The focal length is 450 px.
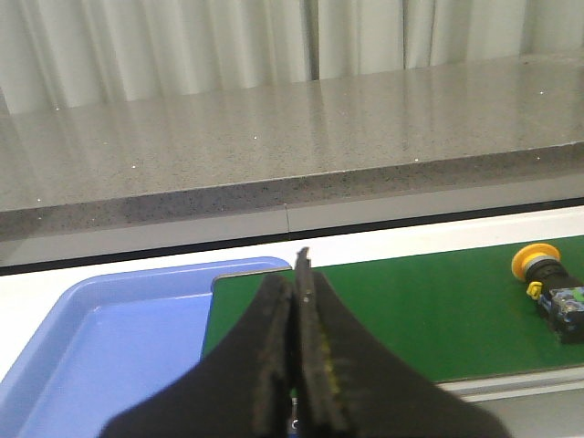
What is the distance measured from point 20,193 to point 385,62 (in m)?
0.754

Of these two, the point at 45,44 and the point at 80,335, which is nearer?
the point at 80,335

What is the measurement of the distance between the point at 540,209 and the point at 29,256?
0.671 metres

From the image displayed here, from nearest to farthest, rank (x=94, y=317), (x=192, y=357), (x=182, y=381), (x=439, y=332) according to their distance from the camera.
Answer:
(x=182, y=381)
(x=439, y=332)
(x=192, y=357)
(x=94, y=317)

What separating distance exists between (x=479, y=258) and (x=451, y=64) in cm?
72.8

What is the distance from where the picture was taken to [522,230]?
573 mm

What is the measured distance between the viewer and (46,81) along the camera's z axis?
97.7 cm

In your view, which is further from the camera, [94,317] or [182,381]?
[94,317]

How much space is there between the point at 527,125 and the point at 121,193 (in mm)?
556

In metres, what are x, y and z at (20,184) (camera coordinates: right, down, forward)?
(-0.371, -0.022, 0.619)

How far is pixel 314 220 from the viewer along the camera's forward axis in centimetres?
58.6

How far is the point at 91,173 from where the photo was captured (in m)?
0.628

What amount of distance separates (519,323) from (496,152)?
11.11 inches

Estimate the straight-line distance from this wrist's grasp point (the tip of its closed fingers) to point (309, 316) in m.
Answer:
0.030

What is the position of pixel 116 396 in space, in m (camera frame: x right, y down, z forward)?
(-0.152, 0.169, 0.393)

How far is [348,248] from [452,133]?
0.739 feet

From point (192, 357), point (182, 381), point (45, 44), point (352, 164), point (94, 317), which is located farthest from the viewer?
point (45, 44)

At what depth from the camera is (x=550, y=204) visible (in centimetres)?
60.3

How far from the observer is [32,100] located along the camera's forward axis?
1.002m

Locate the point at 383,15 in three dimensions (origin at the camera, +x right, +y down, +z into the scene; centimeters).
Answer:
(19.3, -39.1, 95.8)

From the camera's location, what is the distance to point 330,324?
8.4 centimetres

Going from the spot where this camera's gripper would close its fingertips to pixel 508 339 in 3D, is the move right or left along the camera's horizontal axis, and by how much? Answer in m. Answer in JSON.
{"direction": "right", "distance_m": 0.154}

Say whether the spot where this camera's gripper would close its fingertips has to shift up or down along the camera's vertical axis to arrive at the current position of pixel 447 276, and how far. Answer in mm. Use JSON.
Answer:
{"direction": "down", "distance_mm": 33}

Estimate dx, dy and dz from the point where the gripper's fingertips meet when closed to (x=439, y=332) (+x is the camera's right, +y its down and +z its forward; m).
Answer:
(0.110, 0.065, 0.220)

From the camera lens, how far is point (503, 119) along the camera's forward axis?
2.176ft

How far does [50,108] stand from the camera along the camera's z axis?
3.285 feet

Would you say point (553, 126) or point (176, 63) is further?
point (176, 63)
